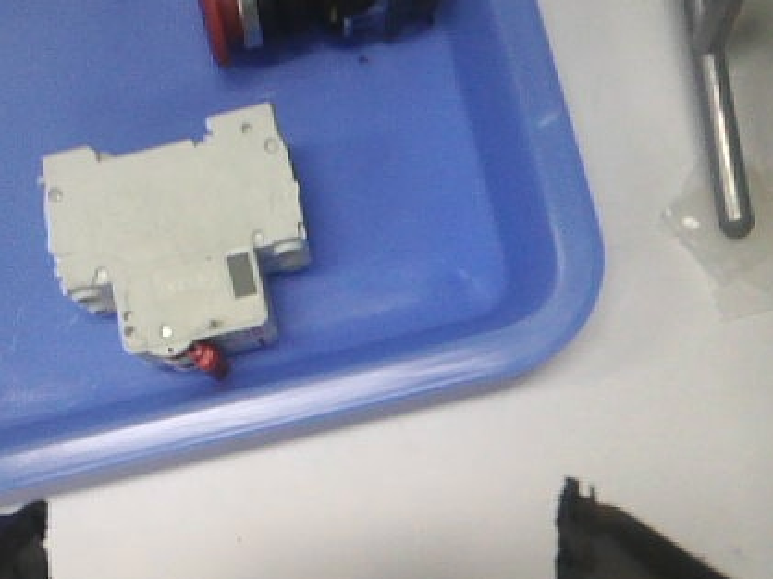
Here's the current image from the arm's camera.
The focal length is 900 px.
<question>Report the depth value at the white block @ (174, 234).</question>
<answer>27.2 cm</answer>
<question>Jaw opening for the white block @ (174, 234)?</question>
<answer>7.5 cm</answer>
